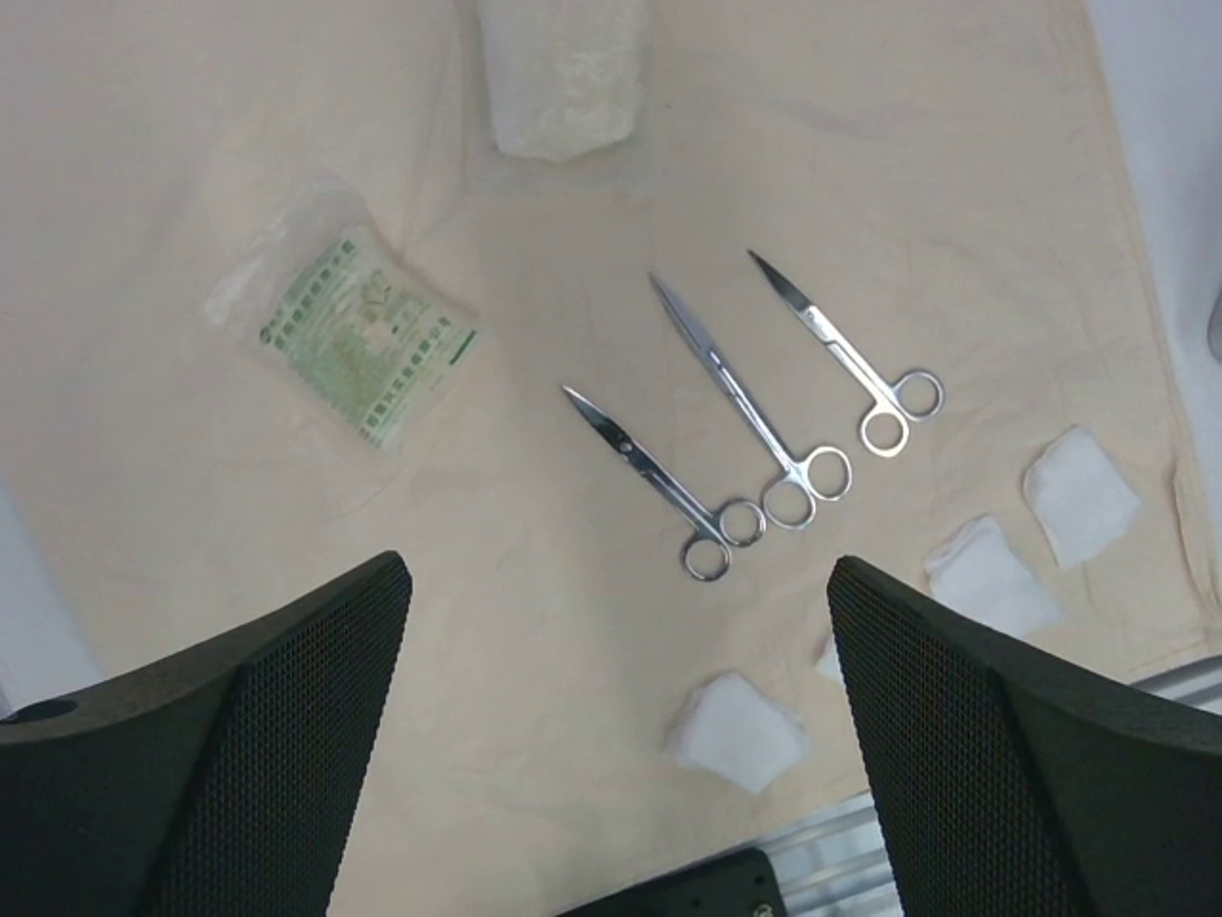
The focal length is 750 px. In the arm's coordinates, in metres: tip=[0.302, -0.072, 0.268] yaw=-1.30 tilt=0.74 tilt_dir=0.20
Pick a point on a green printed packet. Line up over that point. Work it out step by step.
Green printed packet: at (358, 329)
Where the gripper would land: (590, 441)
Gap right in the image ≈ -0.111 m
Gap up in the image ≈ 0.057 m
Image right, in the arm's axes = (cos(yaw), sin(yaw)) = (cos(-1.30), sin(-1.30)) = (0.267, -0.964)
Image up, in the arm's axes = (-sin(yaw), cos(yaw)) = (0.964, 0.267)
Move = gap right * image right + gap up * image up = -0.111 * (0.267, -0.964) + 0.057 * (0.964, 0.267) = (0.025, 0.122) m
Target = tip + move = (0.302, -0.072) + (0.025, 0.122) = (0.327, 0.050) m
Length of the move = sqrt(0.025^2 + 0.122^2) = 0.125 m
Lined up to begin with (within 0.02 m)? 0.125 >= 0.02, so no
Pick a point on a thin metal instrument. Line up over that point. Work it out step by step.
Thin metal instrument: at (711, 524)
Where the gripper would land: (590, 441)
Gap right in the image ≈ 0.067 m
Gap up in the image ≈ -0.046 m
Image right, in the arm's axes = (cos(yaw), sin(yaw)) = (cos(-1.30), sin(-1.30)) = (0.267, -0.964)
Image up, in the arm's axes = (-sin(yaw), cos(yaw)) = (0.964, 0.267)
Move = gap right * image right + gap up * image up = 0.067 * (0.267, -0.964) + (-0.046) * (0.964, 0.267) = (-0.026, -0.077) m
Target = tip + move = (0.302, -0.072) + (-0.026, -0.077) = (0.276, -0.149) m
Length of the move = sqrt((-0.026)^2 + (-0.077)^2) = 0.081 m
Lined up to begin with (within 0.02 m)? 0.081 >= 0.02, so no
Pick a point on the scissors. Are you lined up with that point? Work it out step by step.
Scissors: at (888, 396)
Where the gripper would land: (590, 441)
Gap right in the image ≈ 0.164 m
Gap up in the image ≈ 0.026 m
Image right, in the arm's axes = (cos(yaw), sin(yaw)) = (cos(-1.30), sin(-1.30)) = (0.267, -0.964)
Image up, in the arm's axes = (-sin(yaw), cos(yaw)) = (0.964, 0.267)
Move = gap right * image right + gap up * image up = 0.164 * (0.267, -0.964) + 0.026 * (0.964, 0.267) = (0.069, -0.151) m
Target = tip + move = (0.302, -0.072) + (0.069, -0.151) = (0.371, -0.223) m
Length of the move = sqrt(0.069^2 + (-0.151)^2) = 0.166 m
Lined up (within 0.02 m)? 0.166 >= 0.02, so no
